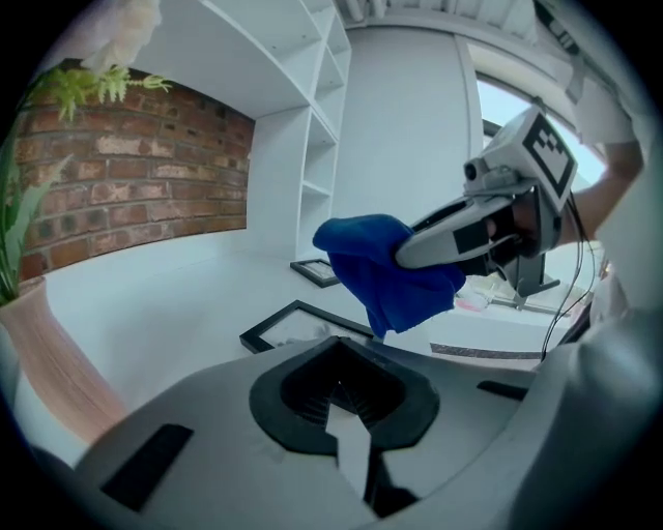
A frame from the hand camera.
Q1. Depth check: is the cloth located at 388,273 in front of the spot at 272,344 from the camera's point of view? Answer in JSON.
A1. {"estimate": true}

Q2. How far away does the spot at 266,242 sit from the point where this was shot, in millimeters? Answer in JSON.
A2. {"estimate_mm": 524}

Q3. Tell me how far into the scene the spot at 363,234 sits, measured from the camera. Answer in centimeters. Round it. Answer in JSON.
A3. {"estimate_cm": 12}

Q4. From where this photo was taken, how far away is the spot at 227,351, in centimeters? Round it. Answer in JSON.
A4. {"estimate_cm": 15}

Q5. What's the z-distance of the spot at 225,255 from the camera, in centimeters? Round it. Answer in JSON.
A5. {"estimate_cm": 47}

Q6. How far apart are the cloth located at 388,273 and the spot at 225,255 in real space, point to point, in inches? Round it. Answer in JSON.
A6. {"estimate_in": 21}

